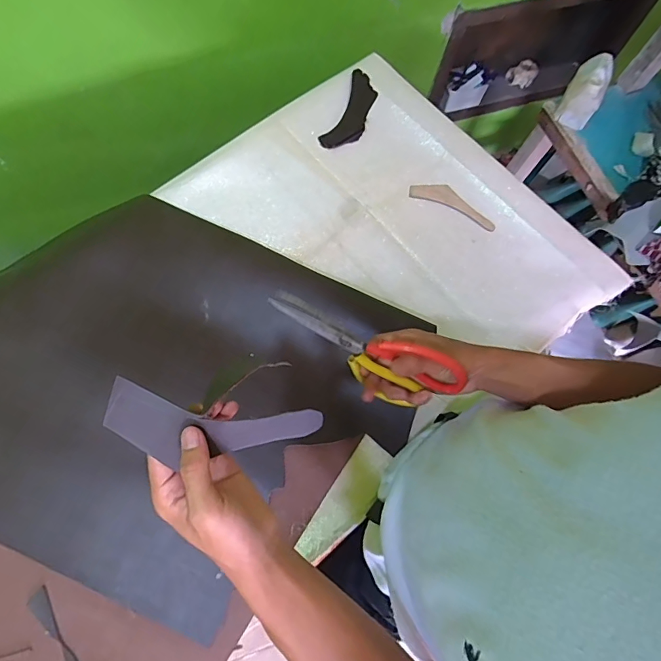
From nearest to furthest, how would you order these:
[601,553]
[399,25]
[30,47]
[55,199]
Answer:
[601,553] < [30,47] < [399,25] < [55,199]

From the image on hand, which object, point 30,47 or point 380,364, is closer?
point 380,364

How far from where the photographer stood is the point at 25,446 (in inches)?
23.43

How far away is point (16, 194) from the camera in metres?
1.119

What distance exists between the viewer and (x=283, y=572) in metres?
0.336

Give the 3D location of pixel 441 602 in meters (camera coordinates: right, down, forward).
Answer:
(0.077, 0.188, 0.316)

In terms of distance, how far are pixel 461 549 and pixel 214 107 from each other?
44.37 inches

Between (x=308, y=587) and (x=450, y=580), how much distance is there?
0.108 meters

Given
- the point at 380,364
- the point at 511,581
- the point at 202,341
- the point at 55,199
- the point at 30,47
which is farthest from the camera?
the point at 55,199

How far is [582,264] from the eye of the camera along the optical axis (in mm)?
717

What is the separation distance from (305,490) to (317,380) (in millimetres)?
145

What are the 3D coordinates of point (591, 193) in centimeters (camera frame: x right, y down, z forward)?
(56.5, -29.7, 95.2)

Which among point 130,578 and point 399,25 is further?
point 399,25

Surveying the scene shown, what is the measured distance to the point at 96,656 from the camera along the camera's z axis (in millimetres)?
518

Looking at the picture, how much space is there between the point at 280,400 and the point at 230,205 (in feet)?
1.101

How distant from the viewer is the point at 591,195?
3.121ft

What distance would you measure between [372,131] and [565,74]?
3.886 ft

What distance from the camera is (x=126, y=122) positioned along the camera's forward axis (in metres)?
1.037

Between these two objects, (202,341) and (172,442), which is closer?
(172,442)

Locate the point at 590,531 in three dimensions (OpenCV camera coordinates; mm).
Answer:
(138, 107, 243)

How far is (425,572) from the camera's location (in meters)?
0.353

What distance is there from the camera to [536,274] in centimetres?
71.0

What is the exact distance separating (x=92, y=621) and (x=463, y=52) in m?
1.517
